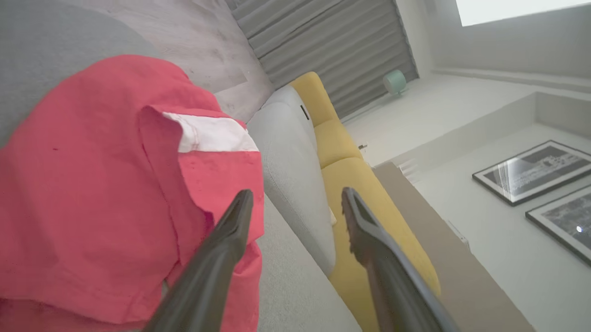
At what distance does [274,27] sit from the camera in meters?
3.243

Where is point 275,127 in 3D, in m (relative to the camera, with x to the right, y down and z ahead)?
(-0.091, -0.219, 1.015)

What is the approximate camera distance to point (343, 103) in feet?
12.284

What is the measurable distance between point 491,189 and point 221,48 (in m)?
2.405

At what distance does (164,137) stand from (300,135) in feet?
3.793

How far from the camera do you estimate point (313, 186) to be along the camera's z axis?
3.283 ft

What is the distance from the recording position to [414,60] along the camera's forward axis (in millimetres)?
3390

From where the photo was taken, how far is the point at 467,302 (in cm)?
89.3

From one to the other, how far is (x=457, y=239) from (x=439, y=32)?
3108mm

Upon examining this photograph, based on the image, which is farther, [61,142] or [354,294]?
[354,294]

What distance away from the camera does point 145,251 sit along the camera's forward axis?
0.541ft

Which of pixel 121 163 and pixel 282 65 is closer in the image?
pixel 121 163

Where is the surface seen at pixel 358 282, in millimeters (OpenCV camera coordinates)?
(242, 413, 870)

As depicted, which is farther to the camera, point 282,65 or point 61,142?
point 282,65

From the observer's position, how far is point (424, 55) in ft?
11.034

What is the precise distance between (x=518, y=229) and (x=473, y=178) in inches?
22.24

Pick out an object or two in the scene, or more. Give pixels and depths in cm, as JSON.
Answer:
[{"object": "red garment", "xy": [101, 193], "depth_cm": 15.8}]

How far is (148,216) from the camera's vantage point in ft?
0.572
